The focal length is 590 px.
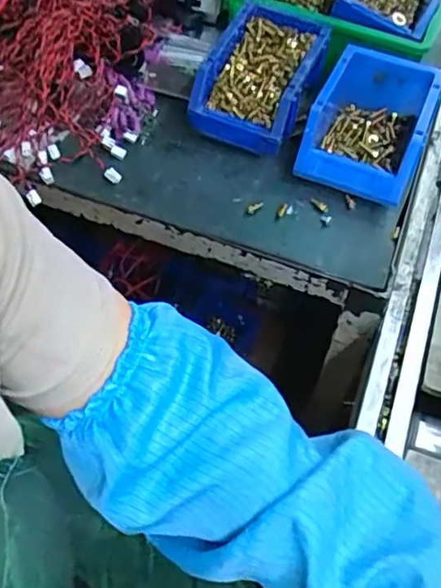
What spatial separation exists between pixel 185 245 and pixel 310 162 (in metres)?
0.145

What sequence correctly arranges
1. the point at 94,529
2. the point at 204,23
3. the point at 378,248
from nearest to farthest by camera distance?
the point at 94,529, the point at 378,248, the point at 204,23

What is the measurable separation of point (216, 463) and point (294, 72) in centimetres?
43.2

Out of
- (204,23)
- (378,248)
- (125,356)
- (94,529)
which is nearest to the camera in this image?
(125,356)

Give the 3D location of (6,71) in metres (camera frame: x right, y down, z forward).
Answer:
(-0.230, -0.240, 0.628)

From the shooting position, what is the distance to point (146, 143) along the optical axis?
607 millimetres

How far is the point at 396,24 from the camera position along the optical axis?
63.1 cm

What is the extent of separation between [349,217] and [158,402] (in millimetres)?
346

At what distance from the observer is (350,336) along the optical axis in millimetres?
575

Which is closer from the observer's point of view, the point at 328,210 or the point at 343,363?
the point at 328,210

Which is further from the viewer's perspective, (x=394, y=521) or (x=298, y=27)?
(x=298, y=27)

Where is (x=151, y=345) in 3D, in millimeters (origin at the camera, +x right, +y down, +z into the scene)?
(-36, 27, 311)

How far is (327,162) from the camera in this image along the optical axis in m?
0.555

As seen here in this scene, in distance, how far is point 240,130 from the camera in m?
0.577

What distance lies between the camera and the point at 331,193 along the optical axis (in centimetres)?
57.4

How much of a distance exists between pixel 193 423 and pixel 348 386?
37.6cm

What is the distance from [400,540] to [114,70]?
53.4 cm

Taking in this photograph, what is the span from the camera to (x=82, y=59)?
63.0 centimetres

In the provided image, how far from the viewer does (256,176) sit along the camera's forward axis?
59.3cm

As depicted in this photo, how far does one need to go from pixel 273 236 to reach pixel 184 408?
10.78 inches

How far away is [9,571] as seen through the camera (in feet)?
0.818

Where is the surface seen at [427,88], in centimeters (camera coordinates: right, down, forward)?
(21.6, -21.4, 59.3)

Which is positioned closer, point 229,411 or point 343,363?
point 229,411
